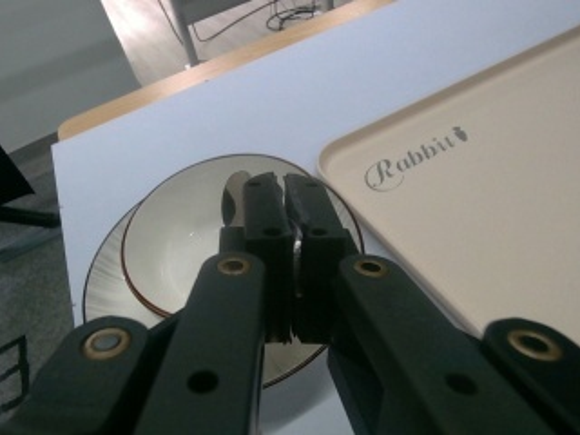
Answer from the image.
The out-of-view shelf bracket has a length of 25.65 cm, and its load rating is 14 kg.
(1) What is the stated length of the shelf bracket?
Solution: The stated length of the shelf bracket is 25.65 cm.
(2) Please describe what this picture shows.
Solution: The picture shows a dark gripper reaching over a pale bowl on a plate, beside a beige tray on a white tabletop.
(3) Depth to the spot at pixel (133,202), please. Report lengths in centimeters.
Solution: The spot at pixel (133,202) appears at a camera distance of 34.3 cm.
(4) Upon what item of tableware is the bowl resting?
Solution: The bowl is resting on a plate.
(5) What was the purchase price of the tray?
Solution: The purchase price of the tray cannot be determined from the photo.
